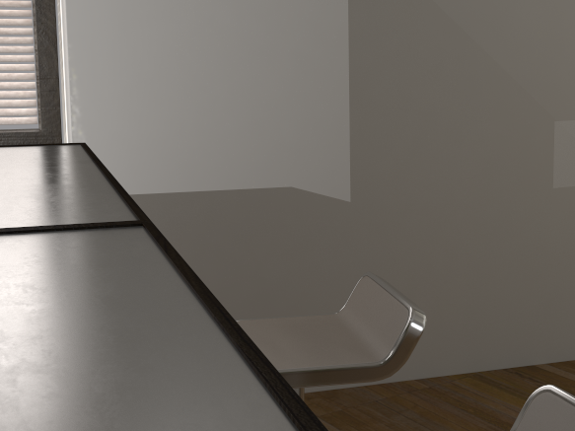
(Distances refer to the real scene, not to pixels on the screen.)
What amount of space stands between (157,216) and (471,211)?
4.49ft

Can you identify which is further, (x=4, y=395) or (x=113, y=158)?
(x=113, y=158)

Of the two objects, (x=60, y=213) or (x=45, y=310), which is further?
(x=60, y=213)

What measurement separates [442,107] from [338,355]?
1977mm

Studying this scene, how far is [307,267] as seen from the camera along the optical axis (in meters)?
3.62

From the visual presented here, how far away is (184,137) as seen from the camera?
3.38 meters

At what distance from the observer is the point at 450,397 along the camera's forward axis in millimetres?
3640

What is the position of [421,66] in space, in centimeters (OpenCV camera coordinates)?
(56, -62, 362)

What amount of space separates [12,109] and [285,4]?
45.7 inches

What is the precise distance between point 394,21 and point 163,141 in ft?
3.48

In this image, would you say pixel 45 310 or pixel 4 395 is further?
pixel 45 310

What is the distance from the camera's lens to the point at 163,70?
10.9 feet

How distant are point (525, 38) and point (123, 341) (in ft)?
10.8

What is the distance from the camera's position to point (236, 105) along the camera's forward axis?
11.2ft

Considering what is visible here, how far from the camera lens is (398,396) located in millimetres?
3657

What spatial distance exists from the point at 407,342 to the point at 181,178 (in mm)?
1713

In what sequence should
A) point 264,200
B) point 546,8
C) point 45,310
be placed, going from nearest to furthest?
point 45,310, point 264,200, point 546,8

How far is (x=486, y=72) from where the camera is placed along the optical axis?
3.71 meters

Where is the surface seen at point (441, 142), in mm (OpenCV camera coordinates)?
(653, -310, 3701)

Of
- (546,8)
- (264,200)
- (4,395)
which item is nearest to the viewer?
(4,395)

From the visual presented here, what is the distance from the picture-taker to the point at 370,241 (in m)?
3.68

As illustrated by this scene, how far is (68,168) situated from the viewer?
7.00 ft

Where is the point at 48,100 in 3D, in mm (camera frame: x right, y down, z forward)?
(-945, -457, 3470)
